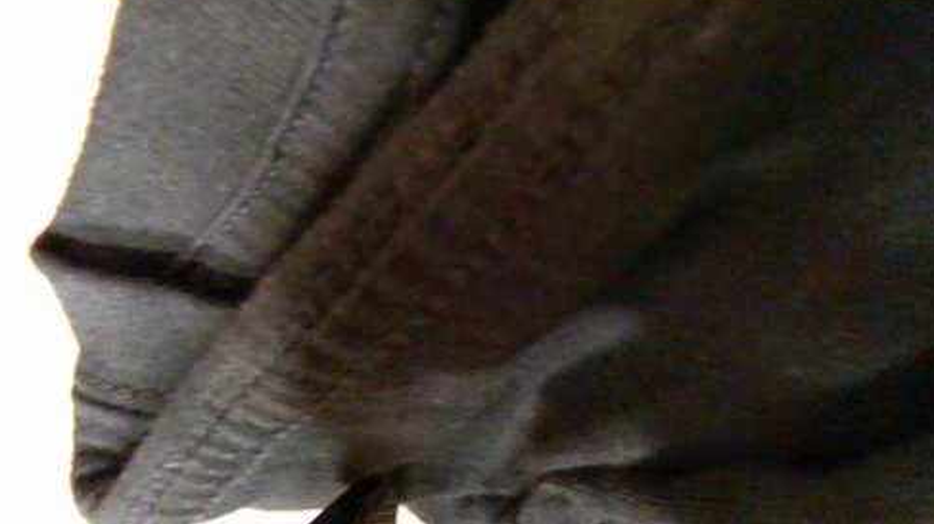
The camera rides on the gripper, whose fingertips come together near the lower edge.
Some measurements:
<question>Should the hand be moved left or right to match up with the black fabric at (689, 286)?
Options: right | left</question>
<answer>right</answer>
